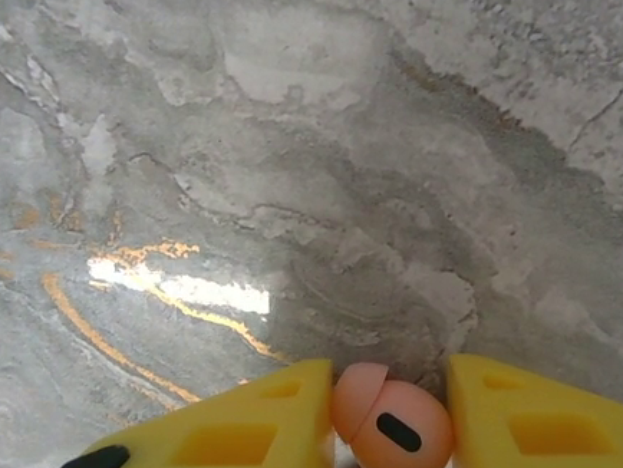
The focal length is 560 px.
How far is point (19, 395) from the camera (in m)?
0.11
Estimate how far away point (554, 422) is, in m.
0.07
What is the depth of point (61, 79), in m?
0.09
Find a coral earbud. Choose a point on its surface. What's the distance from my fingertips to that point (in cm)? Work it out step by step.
Where the fingertips would meet: at (392, 383), depth: about 9.4 cm
Coral earbud: at (398, 429), depth: about 8.5 cm
Ahead = object depth - fingertip depth = 8.5 - 9.4 = -0.9 cm
Right of the fingertips: about 0.1 cm
Down from the fingertips: about 0.4 cm
Distance = sqrt(ahead^2 + right^2 + down^2) = sqrt((-0.9)^2 + 0.1^2 + 0.4^2) = 1.0 cm
